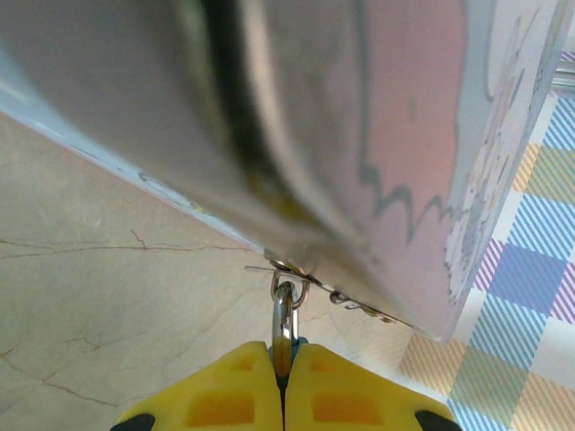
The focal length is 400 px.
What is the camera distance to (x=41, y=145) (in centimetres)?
7.9

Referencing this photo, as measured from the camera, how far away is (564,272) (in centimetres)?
61.6

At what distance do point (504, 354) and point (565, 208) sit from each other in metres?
0.247

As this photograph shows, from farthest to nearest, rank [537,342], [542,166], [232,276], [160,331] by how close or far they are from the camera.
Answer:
1. [542,166]
2. [537,342]
3. [232,276]
4. [160,331]

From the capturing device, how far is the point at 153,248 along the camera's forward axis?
0.370ft

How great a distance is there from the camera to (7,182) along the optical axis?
7.5 cm

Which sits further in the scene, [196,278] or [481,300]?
[481,300]

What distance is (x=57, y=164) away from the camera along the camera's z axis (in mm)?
83

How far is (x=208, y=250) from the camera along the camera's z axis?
134 millimetres

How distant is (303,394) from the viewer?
0.224ft

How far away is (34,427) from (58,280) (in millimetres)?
39

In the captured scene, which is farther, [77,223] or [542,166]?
[542,166]

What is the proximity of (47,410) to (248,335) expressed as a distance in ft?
0.289

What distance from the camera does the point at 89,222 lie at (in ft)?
0.305

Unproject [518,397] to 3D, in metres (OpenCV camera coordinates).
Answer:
(0.342, 0.270, 0.598)

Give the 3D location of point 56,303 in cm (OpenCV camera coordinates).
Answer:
(-5.4, 2.0, 9.2)

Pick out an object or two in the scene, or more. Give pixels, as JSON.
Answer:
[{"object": "light blue cartoon tin box", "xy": [366, 121]}]

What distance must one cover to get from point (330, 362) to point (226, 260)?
7.3 cm
